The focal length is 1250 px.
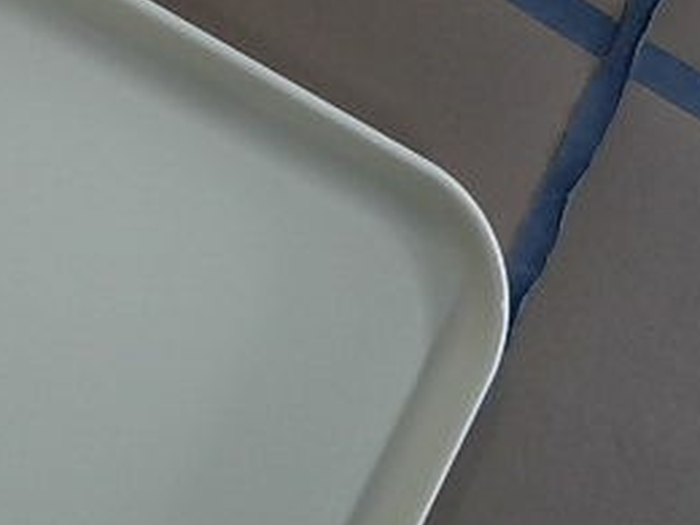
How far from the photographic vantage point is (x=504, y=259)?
27.8cm

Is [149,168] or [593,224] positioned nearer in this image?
[149,168]

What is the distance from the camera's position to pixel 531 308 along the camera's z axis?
0.281 metres

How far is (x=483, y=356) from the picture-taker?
0.270 meters

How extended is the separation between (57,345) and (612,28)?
13.7 cm

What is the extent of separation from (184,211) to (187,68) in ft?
0.092

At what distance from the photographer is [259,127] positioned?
25.7 cm

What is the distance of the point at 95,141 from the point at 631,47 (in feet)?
0.397

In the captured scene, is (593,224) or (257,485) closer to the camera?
(257,485)

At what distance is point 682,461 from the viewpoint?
0.297 metres

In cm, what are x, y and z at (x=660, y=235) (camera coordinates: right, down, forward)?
(7.3, -0.6, 29.0)

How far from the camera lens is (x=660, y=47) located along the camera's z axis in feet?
0.938

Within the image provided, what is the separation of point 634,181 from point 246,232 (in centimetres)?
9.2

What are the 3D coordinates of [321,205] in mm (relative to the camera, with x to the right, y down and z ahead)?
(-6, -12, 263)

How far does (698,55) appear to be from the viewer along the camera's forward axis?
0.289 m

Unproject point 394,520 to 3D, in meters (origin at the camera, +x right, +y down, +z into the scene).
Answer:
(0.010, 0.054, 0.270)

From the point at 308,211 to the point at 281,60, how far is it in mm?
31

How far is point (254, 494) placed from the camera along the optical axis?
0.866 ft

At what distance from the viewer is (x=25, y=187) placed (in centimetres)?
24.6

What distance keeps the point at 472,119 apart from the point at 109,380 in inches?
3.62
